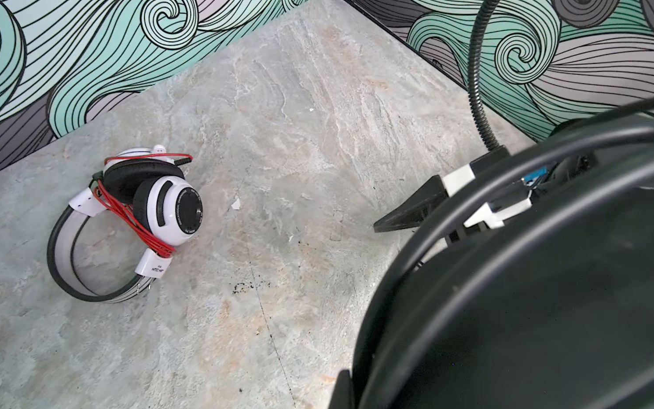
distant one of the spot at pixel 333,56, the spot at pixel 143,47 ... the spot at pixel 333,56
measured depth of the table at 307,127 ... 62 cm
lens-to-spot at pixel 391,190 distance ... 56 cm
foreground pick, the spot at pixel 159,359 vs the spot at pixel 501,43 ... the spot at pixel 159,359
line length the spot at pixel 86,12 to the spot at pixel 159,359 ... 52 cm
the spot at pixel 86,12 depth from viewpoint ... 53 cm
